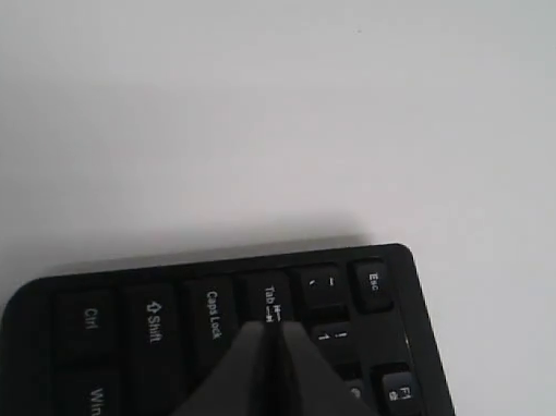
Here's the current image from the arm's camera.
State the lateral offset of the keyboard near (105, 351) with respect to the gripper tips. Give it in cm.

left 5

How far away along the pointing direction is the keyboard from the gripper fingertips, in cm?

4

